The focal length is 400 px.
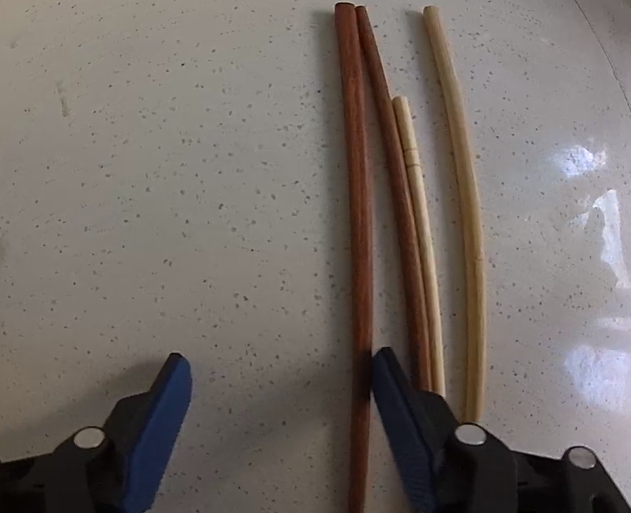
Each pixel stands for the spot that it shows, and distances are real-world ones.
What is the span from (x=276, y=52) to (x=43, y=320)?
0.13 meters

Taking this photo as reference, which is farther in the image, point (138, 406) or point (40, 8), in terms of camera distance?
point (40, 8)

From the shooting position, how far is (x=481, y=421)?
0.13 meters

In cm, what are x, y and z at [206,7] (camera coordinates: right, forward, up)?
(-4.1, 12.9, 9.8)

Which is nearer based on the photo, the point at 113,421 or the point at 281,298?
the point at 113,421

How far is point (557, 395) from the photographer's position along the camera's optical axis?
133mm

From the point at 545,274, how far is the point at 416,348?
61mm

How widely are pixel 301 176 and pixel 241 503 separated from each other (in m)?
0.12

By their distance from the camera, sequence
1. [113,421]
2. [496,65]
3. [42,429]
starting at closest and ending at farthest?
[113,421]
[42,429]
[496,65]

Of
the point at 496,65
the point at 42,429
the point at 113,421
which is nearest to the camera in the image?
the point at 113,421

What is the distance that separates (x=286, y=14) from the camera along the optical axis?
0.13 metres

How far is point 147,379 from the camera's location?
12.1 cm

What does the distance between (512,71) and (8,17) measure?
0.23 metres

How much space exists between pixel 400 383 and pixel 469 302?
4.8 centimetres

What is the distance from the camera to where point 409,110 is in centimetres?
13.3

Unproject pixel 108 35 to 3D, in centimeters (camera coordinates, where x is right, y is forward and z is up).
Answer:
(-8.1, 12.6, 9.0)

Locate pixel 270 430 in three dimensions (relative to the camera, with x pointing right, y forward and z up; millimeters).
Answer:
(-14, 124, -59)

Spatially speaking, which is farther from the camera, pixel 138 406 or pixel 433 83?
pixel 433 83

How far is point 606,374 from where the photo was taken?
13.6 centimetres

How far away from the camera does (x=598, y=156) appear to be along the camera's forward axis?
14.0 centimetres

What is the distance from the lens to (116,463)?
0.07 meters

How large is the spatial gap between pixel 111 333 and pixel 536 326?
0.15 meters

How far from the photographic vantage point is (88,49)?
0.12 m
